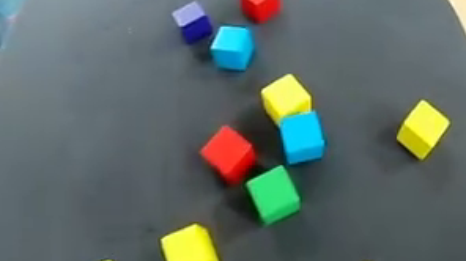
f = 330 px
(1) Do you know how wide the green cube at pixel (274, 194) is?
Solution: about 0.030 m
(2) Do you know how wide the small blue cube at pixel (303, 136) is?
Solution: about 0.032 m
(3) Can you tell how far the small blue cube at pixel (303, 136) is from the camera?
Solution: about 0.254 m
